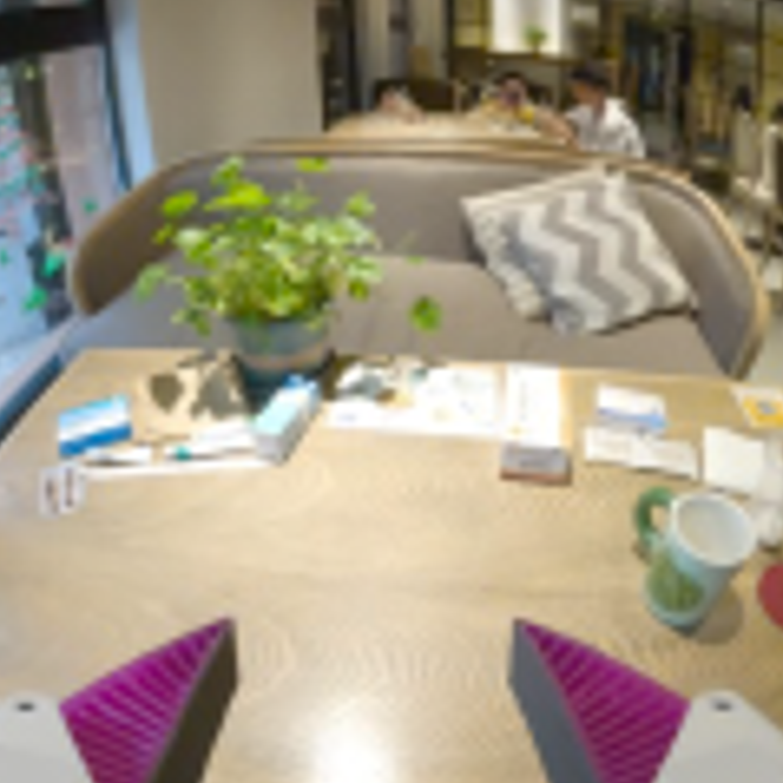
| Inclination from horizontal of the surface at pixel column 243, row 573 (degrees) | 0 |
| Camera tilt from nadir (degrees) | 55 |
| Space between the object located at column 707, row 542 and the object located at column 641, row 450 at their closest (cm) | 15 |
